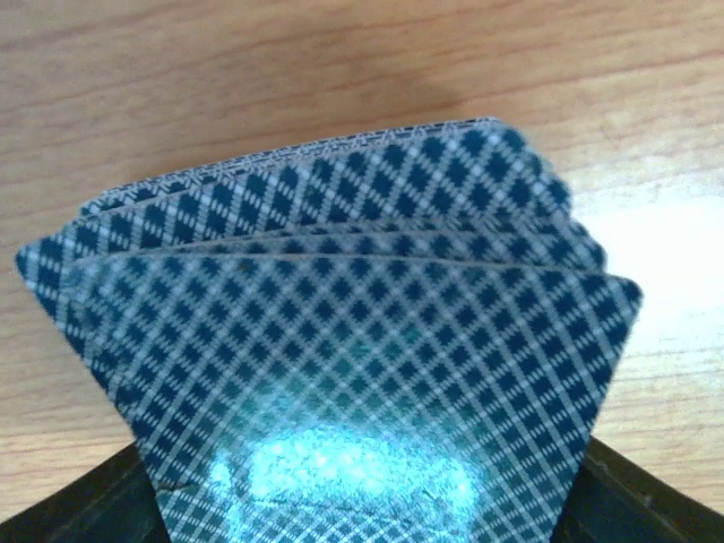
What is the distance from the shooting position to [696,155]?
0.07 metres

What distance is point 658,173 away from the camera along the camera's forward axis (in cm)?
6.9

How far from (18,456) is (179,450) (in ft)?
0.23

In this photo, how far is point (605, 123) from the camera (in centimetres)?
6.5

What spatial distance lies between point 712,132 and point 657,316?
0.109 feet

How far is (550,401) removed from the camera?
5.7 cm

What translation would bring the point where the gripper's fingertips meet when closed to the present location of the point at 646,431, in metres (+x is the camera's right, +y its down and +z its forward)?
(0.062, 0.000, 0.001)

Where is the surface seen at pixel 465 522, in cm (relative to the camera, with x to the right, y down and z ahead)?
(1.6, 3.8, 6.7)

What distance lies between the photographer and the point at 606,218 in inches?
2.84

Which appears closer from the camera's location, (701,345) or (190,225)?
(190,225)

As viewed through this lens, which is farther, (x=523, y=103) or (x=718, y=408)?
(x=718, y=408)

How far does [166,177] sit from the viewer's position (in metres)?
0.06

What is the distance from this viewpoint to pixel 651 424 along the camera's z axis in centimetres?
9.5

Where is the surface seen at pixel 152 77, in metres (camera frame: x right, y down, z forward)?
(-0.029, -0.028, 0.062)

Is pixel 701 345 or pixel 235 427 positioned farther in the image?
pixel 701 345

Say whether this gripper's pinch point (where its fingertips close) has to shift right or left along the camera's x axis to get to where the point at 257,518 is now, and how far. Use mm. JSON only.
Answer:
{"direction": "left", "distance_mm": 17}

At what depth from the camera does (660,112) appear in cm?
6.4

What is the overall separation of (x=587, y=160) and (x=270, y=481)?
0.07 meters

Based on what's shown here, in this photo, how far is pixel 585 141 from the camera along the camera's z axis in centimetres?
6.6

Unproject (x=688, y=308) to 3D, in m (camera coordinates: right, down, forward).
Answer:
(0.061, 0.007, 0.081)

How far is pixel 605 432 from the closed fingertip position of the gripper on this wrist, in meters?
0.05

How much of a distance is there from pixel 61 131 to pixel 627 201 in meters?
0.09

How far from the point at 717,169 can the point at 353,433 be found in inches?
2.71

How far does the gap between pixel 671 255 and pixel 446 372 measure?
49 mm
